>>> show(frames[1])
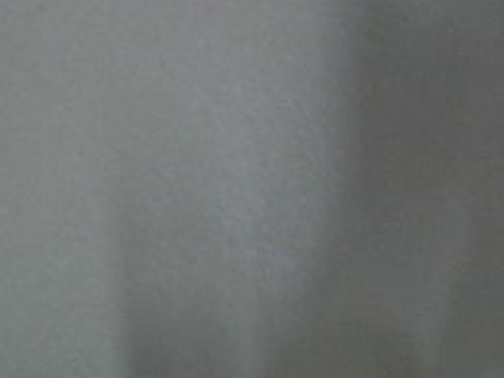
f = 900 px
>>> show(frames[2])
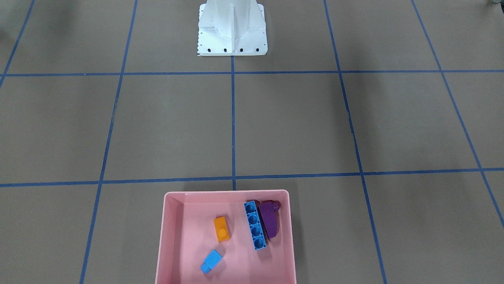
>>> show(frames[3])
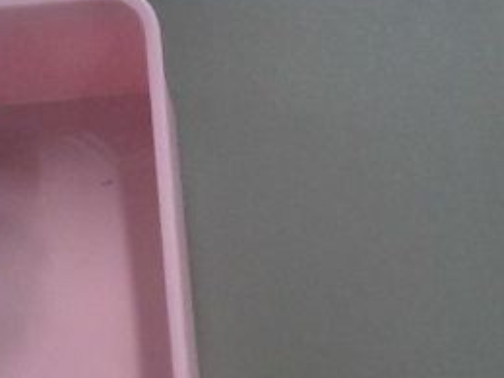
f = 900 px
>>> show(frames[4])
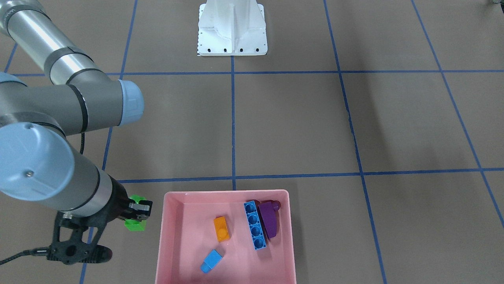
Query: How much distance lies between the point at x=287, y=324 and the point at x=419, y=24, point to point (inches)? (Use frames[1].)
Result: 2.8 inches
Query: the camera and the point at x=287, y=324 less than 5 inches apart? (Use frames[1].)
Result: no
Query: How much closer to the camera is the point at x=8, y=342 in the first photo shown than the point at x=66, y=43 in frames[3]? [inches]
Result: 3.3 inches
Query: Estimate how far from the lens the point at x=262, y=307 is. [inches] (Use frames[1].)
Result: 7.8 inches
